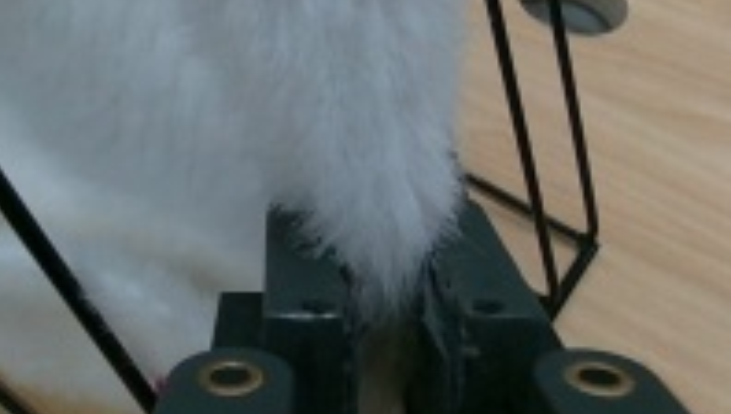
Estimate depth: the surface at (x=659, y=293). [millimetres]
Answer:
About 274 millimetres.
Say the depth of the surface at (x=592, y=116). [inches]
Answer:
About 12.6 inches.
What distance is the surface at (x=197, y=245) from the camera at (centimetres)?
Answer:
About 14.6 centimetres.
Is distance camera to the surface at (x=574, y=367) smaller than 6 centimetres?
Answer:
Nope.
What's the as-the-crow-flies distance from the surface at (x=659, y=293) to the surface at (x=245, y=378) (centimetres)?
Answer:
About 22.9 centimetres.
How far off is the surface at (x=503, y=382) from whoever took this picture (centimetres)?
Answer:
About 8.0 centimetres.
